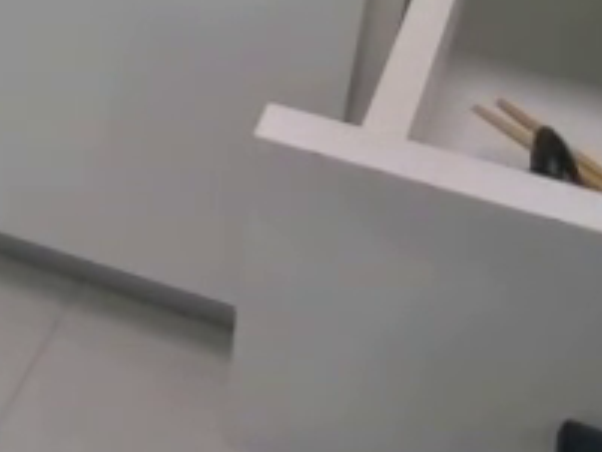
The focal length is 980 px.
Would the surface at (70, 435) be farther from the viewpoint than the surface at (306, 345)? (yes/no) Yes
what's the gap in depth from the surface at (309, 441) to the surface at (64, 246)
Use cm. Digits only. 36.8
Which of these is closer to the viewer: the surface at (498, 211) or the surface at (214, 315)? surface at (498, 211)
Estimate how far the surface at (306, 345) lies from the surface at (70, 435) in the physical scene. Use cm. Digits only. 49.5
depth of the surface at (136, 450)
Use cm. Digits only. 83.0
